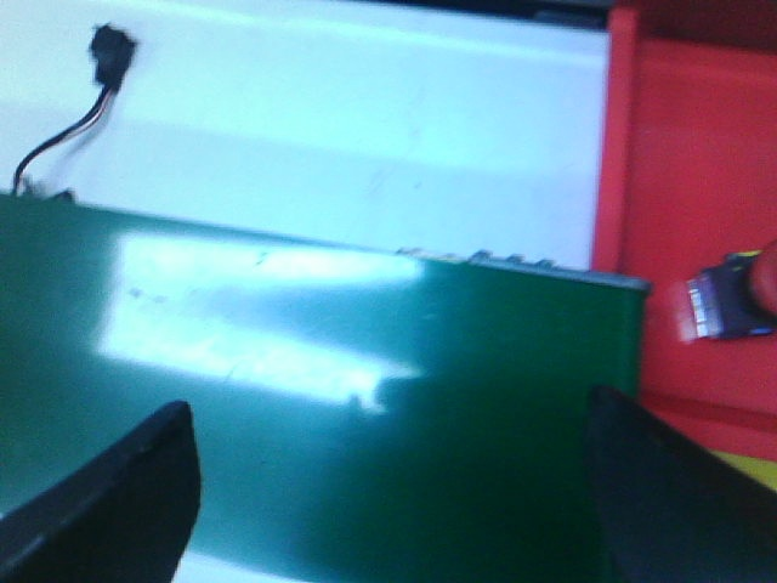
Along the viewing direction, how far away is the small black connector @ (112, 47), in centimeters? 36.4 centimeters
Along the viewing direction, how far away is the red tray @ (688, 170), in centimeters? 34.1 centimeters
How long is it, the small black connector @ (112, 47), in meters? 0.034 meters
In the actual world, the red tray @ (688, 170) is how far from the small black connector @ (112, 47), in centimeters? 34.6 centimeters
